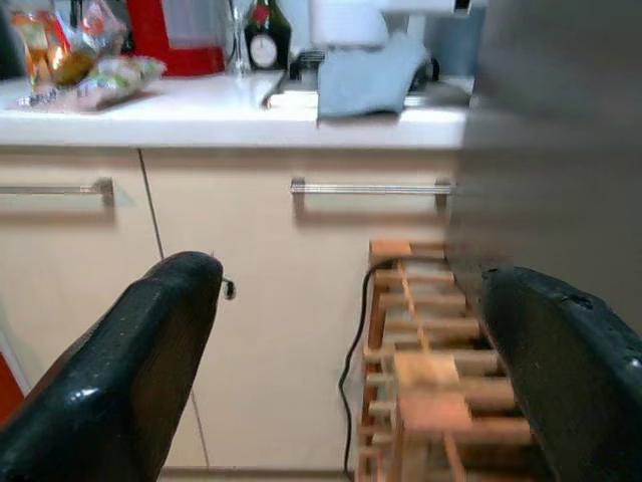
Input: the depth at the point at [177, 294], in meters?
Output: 0.07m
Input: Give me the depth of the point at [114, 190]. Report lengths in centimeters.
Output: 52cm
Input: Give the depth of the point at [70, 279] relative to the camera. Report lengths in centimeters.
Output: 59cm
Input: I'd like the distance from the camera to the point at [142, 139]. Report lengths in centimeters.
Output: 47cm
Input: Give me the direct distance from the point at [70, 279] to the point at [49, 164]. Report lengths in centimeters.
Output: 18cm
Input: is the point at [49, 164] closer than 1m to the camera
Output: yes
